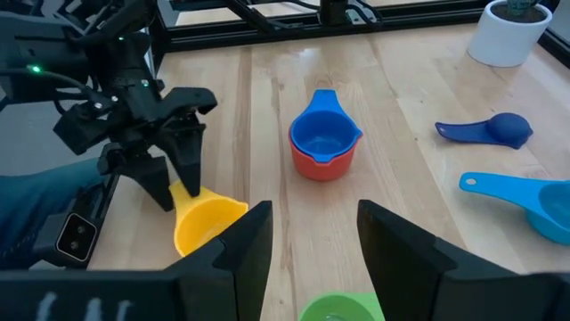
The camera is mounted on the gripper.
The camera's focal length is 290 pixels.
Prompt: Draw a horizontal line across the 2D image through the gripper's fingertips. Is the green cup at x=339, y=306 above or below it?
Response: below

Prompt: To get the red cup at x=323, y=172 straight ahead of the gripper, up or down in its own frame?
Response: down

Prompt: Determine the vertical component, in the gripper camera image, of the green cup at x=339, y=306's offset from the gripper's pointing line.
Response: 15.1 cm down

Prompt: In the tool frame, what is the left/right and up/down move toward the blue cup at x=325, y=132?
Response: 4.2 cm right and 4.3 cm down

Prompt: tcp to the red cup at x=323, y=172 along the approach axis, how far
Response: 22.7 cm

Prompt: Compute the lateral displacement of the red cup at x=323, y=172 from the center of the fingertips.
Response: 3.5 cm right

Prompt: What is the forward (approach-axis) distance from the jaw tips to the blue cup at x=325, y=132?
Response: 28.0 cm

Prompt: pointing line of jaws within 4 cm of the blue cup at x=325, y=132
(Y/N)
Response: N

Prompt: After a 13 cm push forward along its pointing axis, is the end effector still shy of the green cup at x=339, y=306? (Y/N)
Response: N

